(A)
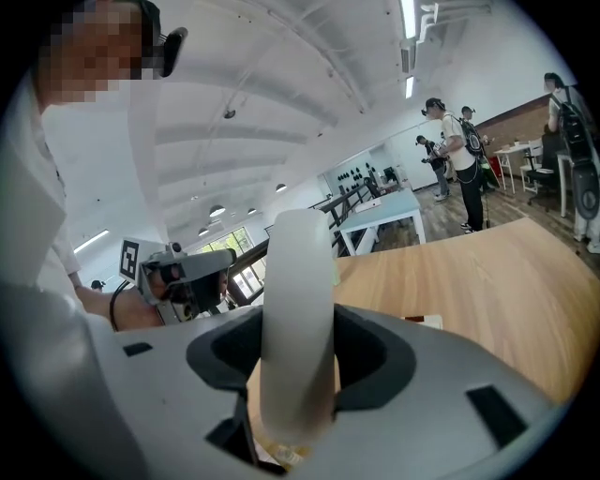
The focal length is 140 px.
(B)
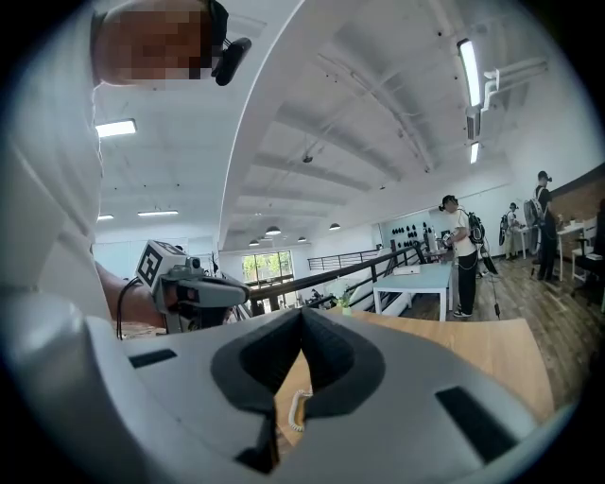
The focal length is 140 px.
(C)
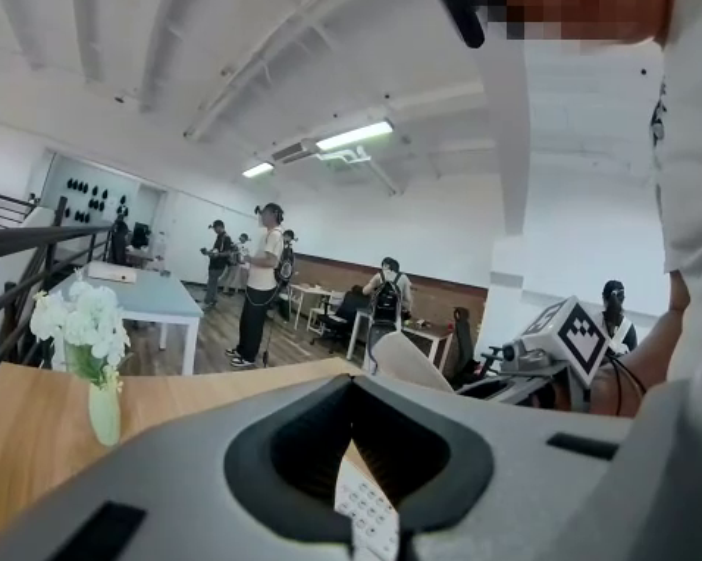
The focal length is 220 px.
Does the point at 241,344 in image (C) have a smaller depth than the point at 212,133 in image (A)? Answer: yes
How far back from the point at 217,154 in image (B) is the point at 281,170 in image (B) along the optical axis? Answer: 1.23 m
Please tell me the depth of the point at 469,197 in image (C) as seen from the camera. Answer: 2.98 m
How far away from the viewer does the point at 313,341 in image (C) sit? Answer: 3.44 m
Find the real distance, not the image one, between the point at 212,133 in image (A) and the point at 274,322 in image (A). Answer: 4.08 m
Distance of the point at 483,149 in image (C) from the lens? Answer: 2.43 m
